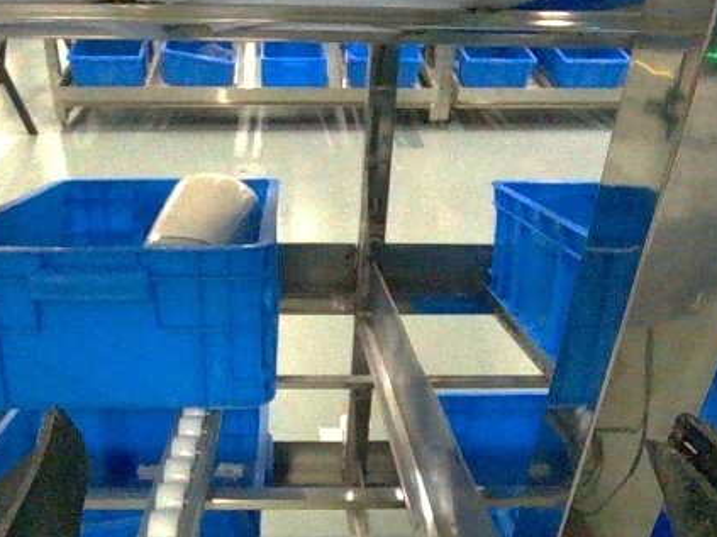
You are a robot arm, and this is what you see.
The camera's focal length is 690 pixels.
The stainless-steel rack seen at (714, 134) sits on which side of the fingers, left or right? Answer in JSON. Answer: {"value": "right"}
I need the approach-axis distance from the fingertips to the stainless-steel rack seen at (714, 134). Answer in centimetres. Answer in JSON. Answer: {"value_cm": 10.5}
